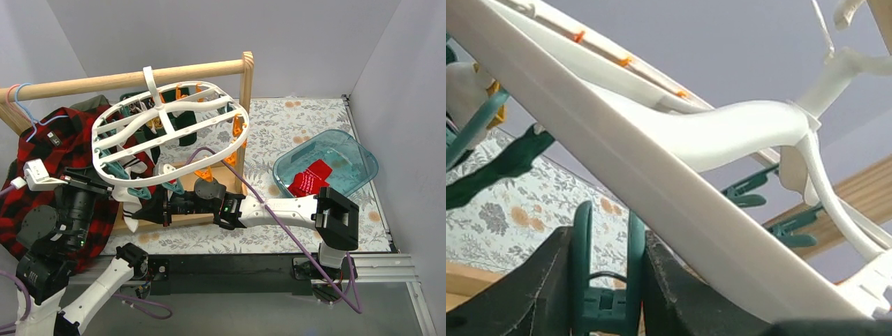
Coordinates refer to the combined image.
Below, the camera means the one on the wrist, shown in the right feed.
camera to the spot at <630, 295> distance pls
4.9in.

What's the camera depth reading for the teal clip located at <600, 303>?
5.0in.

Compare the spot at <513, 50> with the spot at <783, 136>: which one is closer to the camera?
The spot at <513, 50>, it seems.

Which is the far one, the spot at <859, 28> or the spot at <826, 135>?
The spot at <826, 135>, by depth.

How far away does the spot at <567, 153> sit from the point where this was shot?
About 39.9in.

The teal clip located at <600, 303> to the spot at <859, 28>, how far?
Roughly 34.8in.

